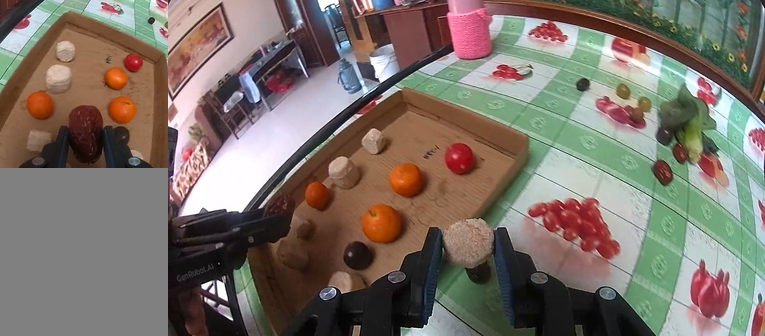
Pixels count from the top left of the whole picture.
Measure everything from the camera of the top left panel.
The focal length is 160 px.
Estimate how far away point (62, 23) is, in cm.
27.3
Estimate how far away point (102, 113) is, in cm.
20.7
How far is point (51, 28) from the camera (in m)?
0.233
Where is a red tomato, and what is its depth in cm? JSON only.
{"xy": [133, 63], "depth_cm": 25.1}
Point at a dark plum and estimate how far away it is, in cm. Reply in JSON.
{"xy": [121, 134], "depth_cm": 17.4}
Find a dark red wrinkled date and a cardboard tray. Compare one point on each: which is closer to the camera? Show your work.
Dark red wrinkled date: pixel (85, 133), depth: about 10.5 cm
Cardboard tray: pixel (163, 92), depth: about 23.4 cm
Compare the depths: 10.5 < 23.4
Answer: dark red wrinkled date
